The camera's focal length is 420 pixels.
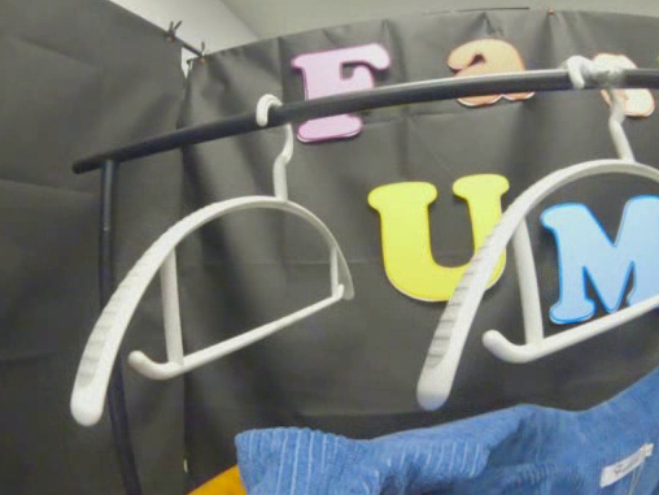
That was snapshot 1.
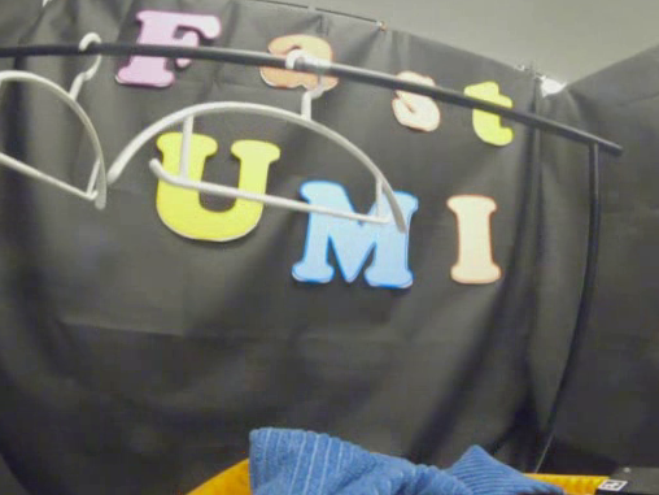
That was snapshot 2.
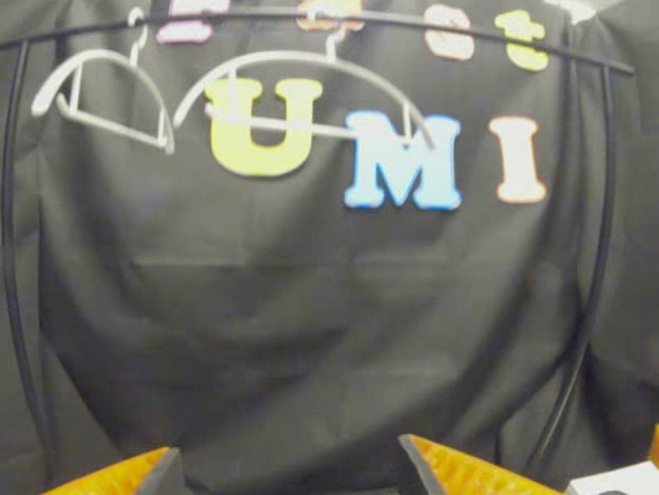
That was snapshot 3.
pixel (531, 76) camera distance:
107.9 cm
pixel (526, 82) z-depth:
108.1 cm
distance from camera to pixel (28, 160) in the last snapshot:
99.9 cm
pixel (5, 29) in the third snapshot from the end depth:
66.5 cm
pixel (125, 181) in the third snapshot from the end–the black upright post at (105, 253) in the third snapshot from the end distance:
70.3 cm
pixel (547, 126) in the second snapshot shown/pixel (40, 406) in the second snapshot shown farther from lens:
Pixel (40, 406) in the second snapshot shown
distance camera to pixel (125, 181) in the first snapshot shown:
101.4 cm
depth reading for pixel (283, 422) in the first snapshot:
96.7 cm
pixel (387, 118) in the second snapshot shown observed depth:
120.8 cm
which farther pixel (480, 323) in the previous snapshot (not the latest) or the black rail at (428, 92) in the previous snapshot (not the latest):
Pixel (480, 323) in the previous snapshot (not the latest)
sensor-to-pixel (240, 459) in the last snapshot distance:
112.8 cm
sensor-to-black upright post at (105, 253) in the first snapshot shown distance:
41.6 cm
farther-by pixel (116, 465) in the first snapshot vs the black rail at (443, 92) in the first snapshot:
55.0 cm
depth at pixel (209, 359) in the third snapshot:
111.9 cm
